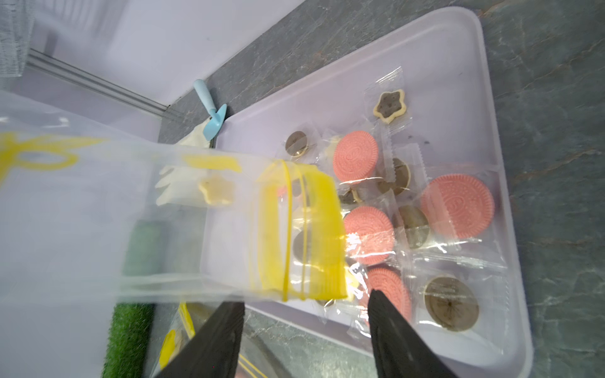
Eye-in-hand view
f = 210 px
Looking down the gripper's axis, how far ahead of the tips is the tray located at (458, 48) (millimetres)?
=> Still 142 millimetres.
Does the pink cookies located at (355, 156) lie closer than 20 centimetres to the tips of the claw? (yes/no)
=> yes
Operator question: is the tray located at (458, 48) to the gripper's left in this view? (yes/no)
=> no
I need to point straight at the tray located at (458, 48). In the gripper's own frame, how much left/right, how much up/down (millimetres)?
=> Shift 127 millimetres right and 103 millimetres up.
